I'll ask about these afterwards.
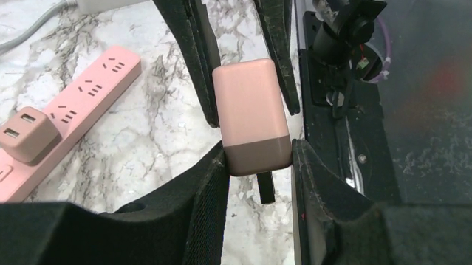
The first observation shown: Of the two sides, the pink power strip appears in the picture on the left.
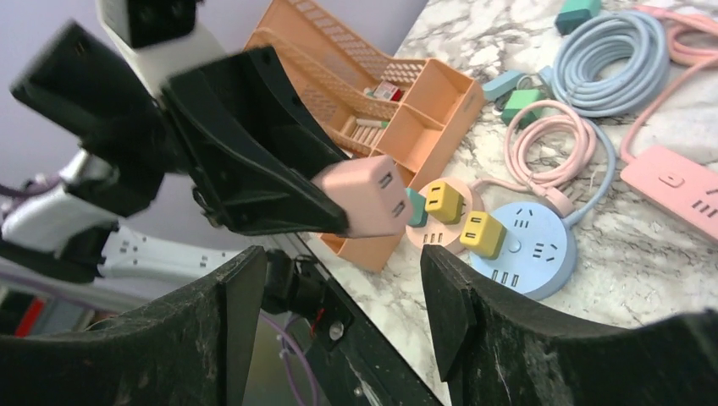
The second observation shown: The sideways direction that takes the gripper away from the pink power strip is left.
